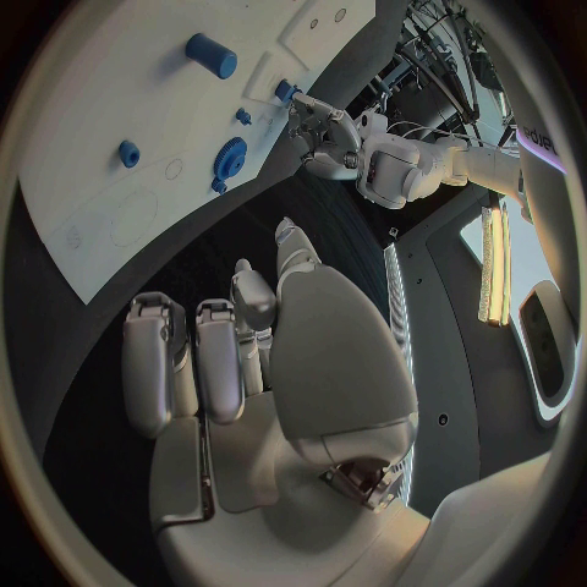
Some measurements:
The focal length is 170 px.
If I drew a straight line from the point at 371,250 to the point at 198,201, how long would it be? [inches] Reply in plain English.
A string stretched from the point at 371,250 to the point at 198,201 would measure 95.8 inches.
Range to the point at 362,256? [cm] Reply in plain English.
Looking through the camera, the point at 362,256 is about 187.2 centimeters away.
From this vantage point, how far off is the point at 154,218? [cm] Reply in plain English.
The point at 154,218 appears at a camera distance of 16.1 centimeters.
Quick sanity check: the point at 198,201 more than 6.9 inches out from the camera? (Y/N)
Y.
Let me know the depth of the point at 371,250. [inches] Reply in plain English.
The point at 371,250 appears at a camera distance of 87.2 inches.
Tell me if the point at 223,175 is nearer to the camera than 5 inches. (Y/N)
N.
